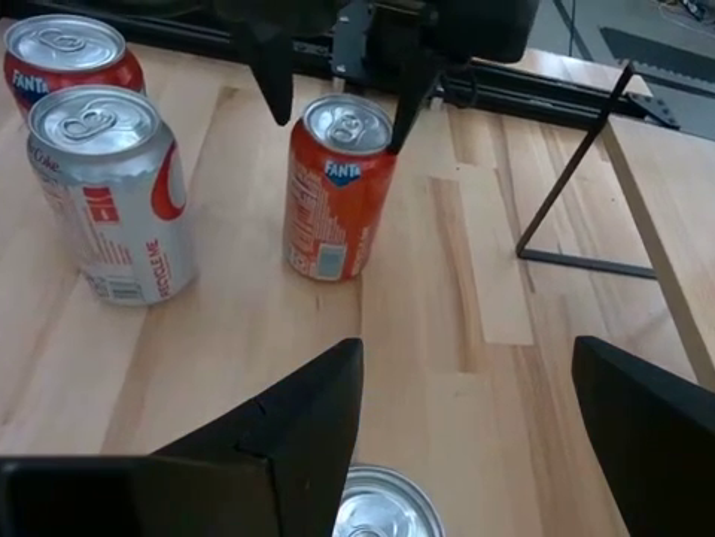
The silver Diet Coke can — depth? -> 0.231 m
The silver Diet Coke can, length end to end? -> 0.127 m
